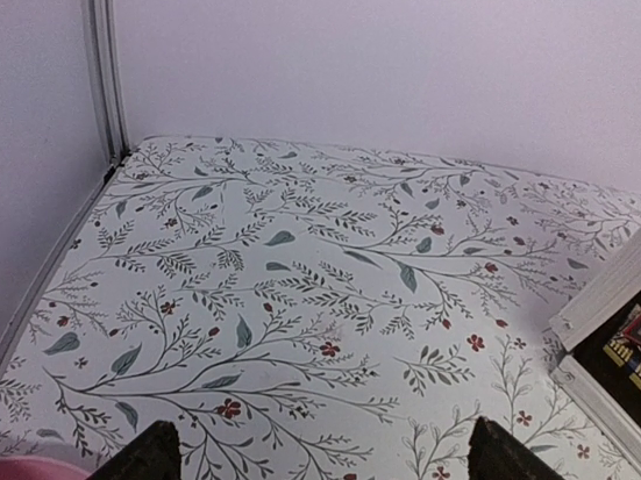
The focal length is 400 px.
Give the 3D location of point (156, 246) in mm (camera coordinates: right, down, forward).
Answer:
(-161, 7, 367)

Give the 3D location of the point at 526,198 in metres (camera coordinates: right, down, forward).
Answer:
(0.291, -0.060, 0.509)

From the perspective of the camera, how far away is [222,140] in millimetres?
536

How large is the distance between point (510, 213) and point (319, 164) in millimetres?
258

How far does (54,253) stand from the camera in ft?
1.302

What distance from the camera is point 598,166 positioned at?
0.560 meters

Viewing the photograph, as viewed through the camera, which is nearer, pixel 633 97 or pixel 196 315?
pixel 196 315

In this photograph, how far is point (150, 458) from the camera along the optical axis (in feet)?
0.246

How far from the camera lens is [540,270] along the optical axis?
1.302 feet

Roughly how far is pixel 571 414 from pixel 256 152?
47.1 cm

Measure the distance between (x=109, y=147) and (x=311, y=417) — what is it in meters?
0.479

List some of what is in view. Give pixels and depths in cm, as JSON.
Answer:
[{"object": "case", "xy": [629, 262], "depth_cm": 21.2}]

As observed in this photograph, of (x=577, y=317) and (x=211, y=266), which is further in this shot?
(x=211, y=266)

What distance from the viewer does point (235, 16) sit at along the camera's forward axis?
43.2cm

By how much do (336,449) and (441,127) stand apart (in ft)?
1.472

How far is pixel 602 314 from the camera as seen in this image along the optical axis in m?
0.238

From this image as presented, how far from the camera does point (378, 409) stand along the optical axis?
0.871 feet

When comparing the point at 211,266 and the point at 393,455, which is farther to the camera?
the point at 211,266
